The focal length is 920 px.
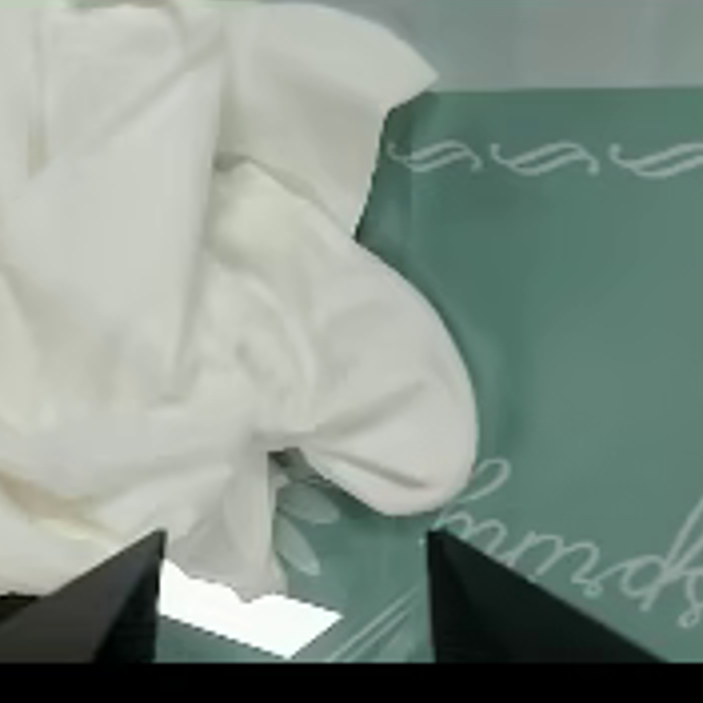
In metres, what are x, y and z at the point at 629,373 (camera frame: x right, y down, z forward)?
(0.081, 0.007, 0.275)

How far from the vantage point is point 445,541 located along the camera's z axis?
0.188 meters

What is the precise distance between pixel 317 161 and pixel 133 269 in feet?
0.221

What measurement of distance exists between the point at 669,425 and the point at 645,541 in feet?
0.124

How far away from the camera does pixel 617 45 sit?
261 mm

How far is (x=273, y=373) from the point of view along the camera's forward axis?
11.00 inches

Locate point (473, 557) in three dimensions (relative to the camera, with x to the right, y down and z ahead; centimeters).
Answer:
(2.4, 4.0, 17.9)

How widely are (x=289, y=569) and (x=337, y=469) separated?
6.3cm

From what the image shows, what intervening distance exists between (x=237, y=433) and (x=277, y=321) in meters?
0.037

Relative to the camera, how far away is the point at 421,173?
295mm

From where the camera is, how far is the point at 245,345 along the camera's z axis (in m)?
0.280

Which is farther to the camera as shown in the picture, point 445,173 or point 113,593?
point 445,173

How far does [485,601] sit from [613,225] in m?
0.147

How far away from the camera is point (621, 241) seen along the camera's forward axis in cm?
27.0

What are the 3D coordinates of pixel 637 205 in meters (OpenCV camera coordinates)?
(0.080, -0.041, 0.266)

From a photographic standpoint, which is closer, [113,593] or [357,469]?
[113,593]

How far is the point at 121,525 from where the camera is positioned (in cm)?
27.5

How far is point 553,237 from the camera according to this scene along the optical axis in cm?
27.9

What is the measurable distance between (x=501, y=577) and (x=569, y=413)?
0.414 ft

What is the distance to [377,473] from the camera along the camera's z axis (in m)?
0.289

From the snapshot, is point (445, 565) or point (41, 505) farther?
point (41, 505)
